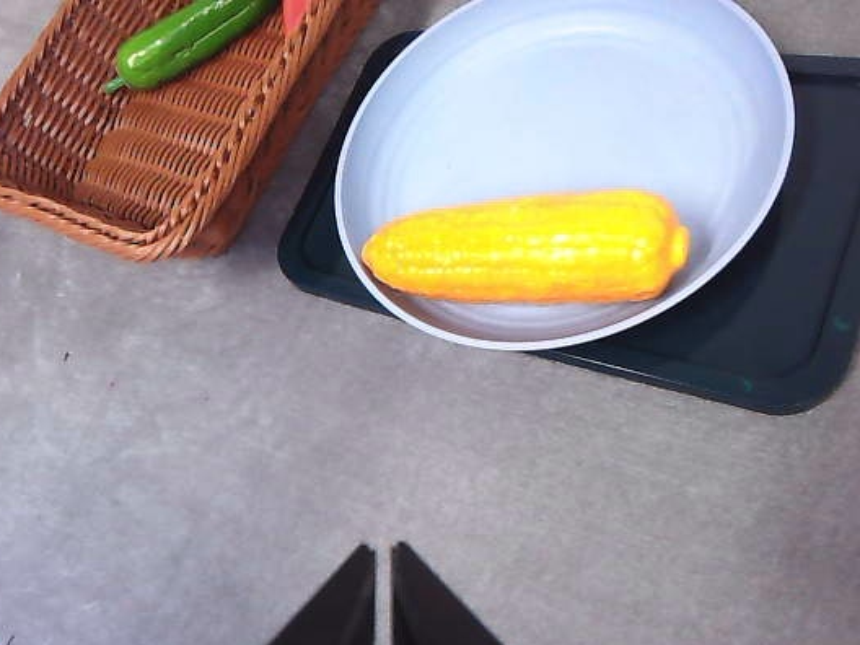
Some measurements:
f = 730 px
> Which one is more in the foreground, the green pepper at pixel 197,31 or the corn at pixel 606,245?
corn
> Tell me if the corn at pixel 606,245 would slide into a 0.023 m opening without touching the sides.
No
